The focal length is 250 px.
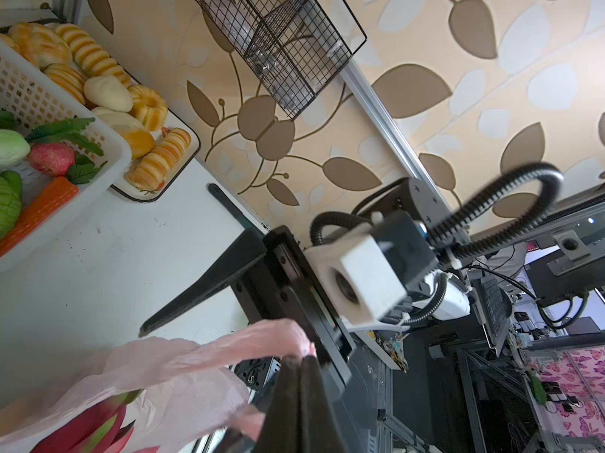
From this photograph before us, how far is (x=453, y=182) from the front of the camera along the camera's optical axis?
588 millimetres

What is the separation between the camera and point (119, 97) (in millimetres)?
486

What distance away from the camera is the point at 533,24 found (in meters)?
0.405

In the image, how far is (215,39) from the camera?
1.782 ft

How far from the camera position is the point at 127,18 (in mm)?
566

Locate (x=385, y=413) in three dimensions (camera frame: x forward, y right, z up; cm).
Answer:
(75.2, 24.7, -52.0)

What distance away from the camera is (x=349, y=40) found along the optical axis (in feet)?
1.543

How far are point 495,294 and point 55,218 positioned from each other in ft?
3.136

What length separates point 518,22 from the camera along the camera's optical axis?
0.408m

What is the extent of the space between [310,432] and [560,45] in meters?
0.628

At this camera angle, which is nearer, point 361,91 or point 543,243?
point 361,91

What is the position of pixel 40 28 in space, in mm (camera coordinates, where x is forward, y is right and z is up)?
(449, -471, 332)

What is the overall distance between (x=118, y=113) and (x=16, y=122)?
142 mm

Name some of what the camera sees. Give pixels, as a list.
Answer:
- magenta dragon fruit (95,427)

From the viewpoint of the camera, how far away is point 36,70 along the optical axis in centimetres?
36.4

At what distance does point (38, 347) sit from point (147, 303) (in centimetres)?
13.9

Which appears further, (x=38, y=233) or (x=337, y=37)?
(x=337, y=37)

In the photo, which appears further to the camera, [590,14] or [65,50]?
[65,50]
